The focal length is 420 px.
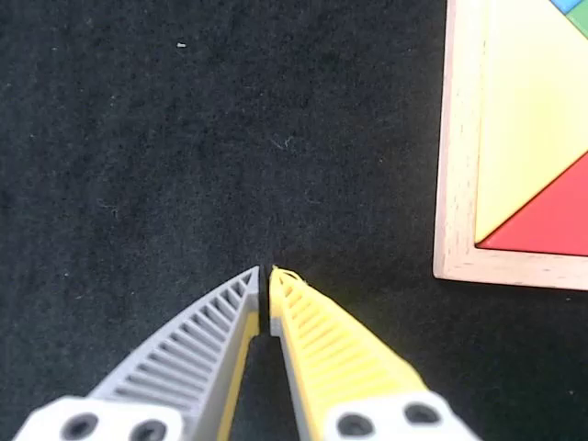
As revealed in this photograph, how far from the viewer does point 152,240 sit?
0.448 feet

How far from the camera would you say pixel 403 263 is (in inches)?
5.23

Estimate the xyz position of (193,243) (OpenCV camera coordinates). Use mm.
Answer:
(-29, 9, 136)

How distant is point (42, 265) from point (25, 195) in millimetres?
24

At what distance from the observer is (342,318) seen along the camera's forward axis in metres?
0.10

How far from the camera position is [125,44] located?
0.14 m

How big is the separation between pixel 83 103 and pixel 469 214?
0.13 metres

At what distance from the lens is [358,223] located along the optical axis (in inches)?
5.30

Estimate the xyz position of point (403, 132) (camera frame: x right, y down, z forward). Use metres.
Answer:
(0.039, -0.027, 0.137)

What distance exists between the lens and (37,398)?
134 mm

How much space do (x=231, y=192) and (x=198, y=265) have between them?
2.6 cm

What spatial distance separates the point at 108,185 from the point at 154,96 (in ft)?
0.11

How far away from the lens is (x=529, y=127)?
0.13 meters

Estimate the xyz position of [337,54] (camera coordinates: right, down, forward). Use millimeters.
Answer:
(18, -54, 140)

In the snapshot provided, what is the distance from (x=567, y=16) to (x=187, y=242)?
0.470 ft

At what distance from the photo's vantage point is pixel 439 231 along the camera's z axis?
133mm

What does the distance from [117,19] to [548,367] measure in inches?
7.09

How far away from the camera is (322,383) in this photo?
0.273ft
